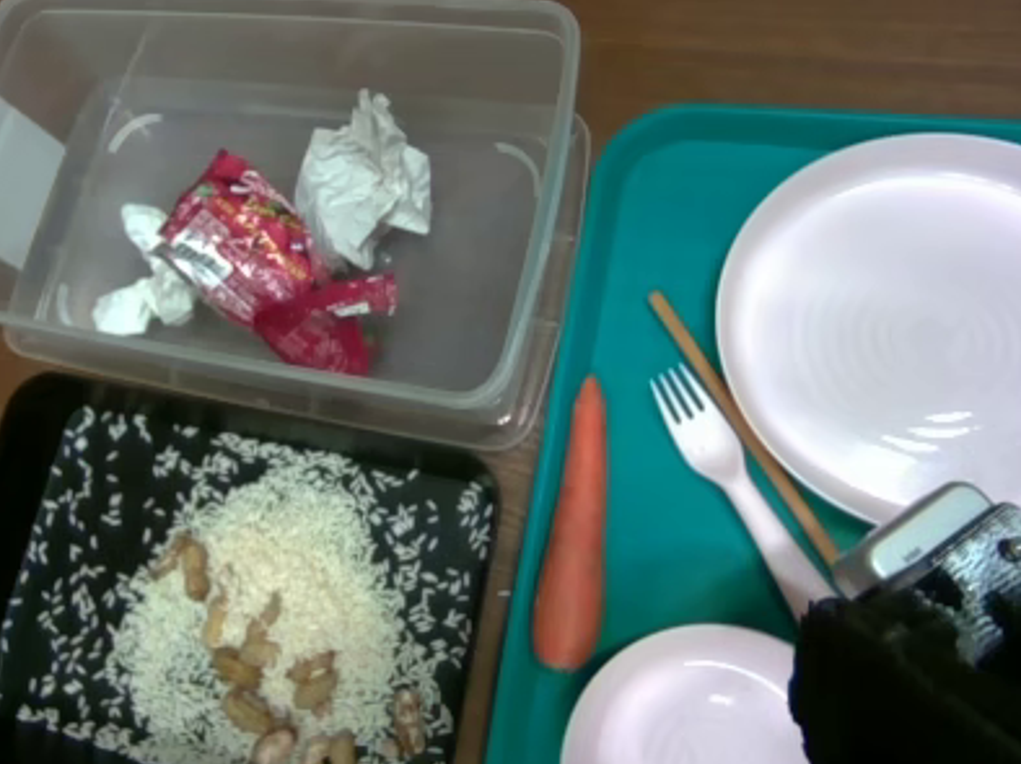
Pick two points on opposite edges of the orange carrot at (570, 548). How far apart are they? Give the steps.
Real size: about 11.9 cm
Edge pixels: (566, 669), (575, 400)
Size in the image = sqrt((575 - 566)^2 + (669 - 400)^2) = 269 px
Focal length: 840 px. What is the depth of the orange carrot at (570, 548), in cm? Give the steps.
Depth = focal length * real size / size in the image = 840 * 11.9 / 269 = 37.2 cm
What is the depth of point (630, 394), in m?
0.403
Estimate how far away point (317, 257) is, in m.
0.425
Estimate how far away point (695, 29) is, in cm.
45.8
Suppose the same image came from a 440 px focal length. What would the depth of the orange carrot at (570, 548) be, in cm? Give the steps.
Depth = focal length * real size / size in the image = 440 * 11.9 / 269 = 19.5 cm
